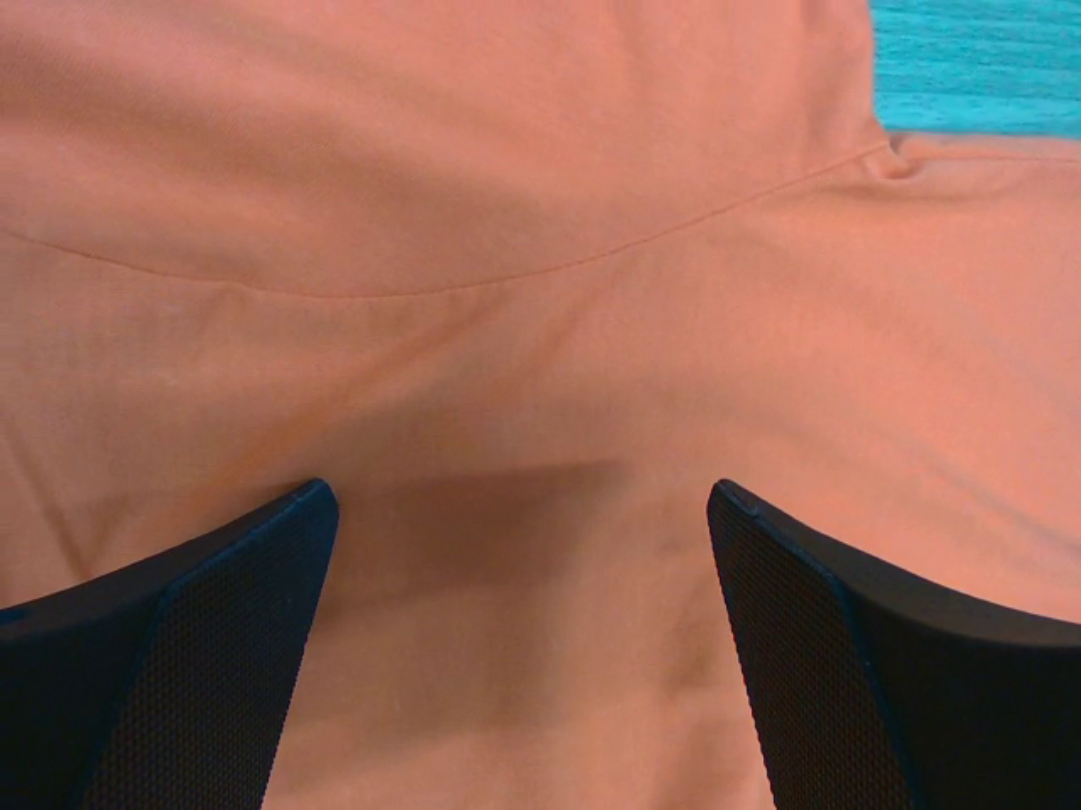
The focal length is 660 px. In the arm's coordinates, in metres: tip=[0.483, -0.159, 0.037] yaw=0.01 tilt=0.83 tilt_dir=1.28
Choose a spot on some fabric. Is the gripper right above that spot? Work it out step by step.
Fabric: at (524, 270)
Spot straight below the gripper: (497, 481)
Offset right in the image ≈ 0.007 m
Offset up in the image ≈ 0.052 m
Image right, in the arm's axes = (cos(yaw), sin(yaw)) = (cos(0.01), sin(0.01)) = (1.000, 0.010)
Image up, in the arm's axes = (-sin(yaw), cos(yaw)) = (-0.010, 1.000)
Move = offset right · image right + offset up · image up = 0.007 · (1.000, 0.010) + 0.052 · (-0.010, 1.000) = (0.006, 0.052) m
Goal = tip + move = (0.483, -0.159) + (0.006, 0.052) = (0.489, -0.107) m
Length of the move = √(0.006² + 0.052²) = 0.052 m
Lined up (within 0.02 m)? 0.052 ≥ 0.02, so no
